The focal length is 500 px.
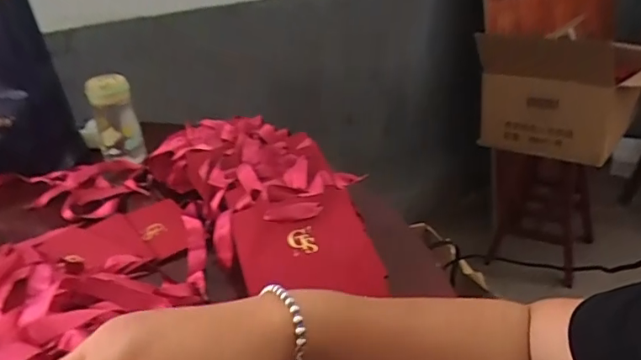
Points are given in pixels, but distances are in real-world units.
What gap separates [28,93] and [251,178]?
1.524ft

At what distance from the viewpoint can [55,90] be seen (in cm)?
85.1

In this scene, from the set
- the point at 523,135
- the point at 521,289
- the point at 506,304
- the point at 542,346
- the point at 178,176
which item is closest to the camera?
the point at 542,346

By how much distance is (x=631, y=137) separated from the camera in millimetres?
2336

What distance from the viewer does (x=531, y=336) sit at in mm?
324

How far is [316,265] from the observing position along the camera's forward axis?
0.546m

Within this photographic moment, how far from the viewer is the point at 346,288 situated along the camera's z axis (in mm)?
556

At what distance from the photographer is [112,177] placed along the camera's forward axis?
826mm

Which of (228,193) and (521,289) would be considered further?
(521,289)

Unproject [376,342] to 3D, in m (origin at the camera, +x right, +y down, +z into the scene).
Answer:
(0.034, 0.100, 0.309)

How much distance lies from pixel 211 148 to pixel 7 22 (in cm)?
36.9

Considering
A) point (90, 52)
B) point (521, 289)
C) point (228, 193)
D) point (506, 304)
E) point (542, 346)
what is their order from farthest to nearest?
point (521, 289) → point (90, 52) → point (228, 193) → point (506, 304) → point (542, 346)

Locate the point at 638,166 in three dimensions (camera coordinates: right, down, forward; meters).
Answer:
(1.475, -0.064, 2.334)

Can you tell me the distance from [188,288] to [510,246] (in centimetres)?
149.3

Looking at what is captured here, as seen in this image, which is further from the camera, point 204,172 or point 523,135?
point 523,135

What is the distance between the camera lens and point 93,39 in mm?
999

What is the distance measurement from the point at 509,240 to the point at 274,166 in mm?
1359

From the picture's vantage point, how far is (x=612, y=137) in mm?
1631

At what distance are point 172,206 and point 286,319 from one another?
0.480m

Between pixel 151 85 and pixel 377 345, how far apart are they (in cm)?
89.7

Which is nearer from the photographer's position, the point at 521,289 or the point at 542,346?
the point at 542,346

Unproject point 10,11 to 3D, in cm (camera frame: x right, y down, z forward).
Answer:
(-45.4, -24.7, 73.9)

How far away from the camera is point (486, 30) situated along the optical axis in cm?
172.9
